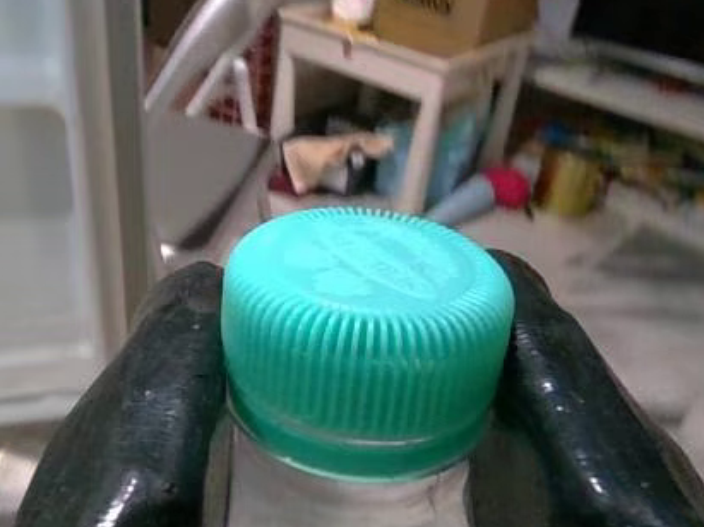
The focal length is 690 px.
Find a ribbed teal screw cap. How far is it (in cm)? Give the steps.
Location: (370, 319)
Endpoints: (223, 328), (501, 360)
Apparent size = sqrt((501 - 223)^2 + (360 - 328)^2) = 280 px
Actual size: about 2.8 cm
Depth = focal length * actual size / apparent size = 690 * 2.8 / 280 = 6.9 cm
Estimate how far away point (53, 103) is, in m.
0.57
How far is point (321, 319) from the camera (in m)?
0.06
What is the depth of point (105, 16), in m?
0.56
